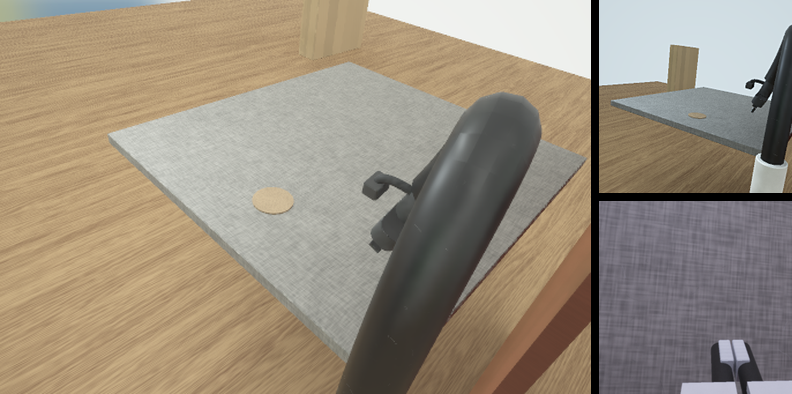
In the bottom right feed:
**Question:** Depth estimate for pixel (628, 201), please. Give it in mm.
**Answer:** 187 millimetres

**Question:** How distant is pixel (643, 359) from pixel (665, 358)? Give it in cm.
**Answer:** 2.0 centimetres

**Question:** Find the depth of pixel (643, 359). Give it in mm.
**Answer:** 176 millimetres

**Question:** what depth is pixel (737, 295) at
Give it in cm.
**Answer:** 18.6 centimetres

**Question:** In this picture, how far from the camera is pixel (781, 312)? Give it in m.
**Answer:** 0.187 metres

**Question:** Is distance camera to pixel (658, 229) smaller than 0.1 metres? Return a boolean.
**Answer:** false

